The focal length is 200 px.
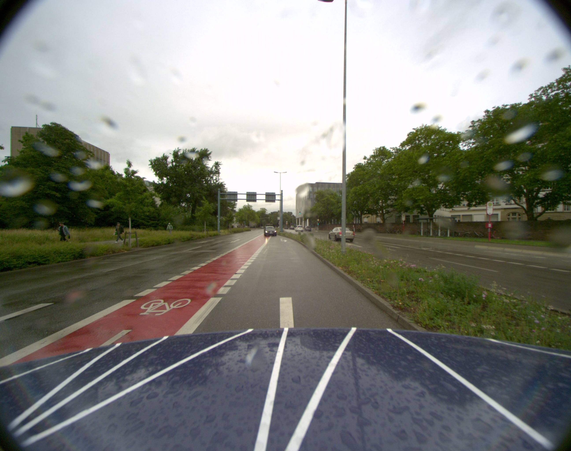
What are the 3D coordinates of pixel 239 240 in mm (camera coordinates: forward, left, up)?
(23266, 5474, -1486)

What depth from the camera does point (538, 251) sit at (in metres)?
12.3

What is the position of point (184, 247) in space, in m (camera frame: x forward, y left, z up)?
(16.50, 8.38, -1.61)

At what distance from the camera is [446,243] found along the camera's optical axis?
1834cm

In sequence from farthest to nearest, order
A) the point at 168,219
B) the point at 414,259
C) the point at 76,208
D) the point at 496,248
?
the point at 168,219, the point at 76,208, the point at 496,248, the point at 414,259

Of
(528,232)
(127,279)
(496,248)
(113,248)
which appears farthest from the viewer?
(528,232)

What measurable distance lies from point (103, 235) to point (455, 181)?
39.2 metres

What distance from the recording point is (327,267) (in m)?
7.64

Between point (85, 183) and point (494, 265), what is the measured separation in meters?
32.0

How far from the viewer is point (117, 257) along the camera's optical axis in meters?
11.5

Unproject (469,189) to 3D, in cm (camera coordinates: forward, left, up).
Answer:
(2669, -2439, 503)

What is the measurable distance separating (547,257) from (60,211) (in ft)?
121

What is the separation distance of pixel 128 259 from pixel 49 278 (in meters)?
2.88

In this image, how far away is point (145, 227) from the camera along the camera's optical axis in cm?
3153

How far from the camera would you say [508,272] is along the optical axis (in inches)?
286

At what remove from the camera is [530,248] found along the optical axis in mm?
13629

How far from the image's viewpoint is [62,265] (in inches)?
346

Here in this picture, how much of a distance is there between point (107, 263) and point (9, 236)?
35.0 ft

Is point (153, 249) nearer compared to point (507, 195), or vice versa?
point (153, 249)

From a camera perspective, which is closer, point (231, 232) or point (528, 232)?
point (528, 232)

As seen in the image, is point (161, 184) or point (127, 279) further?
point (161, 184)

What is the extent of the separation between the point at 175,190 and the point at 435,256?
41.7 meters

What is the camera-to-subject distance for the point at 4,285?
7.02m
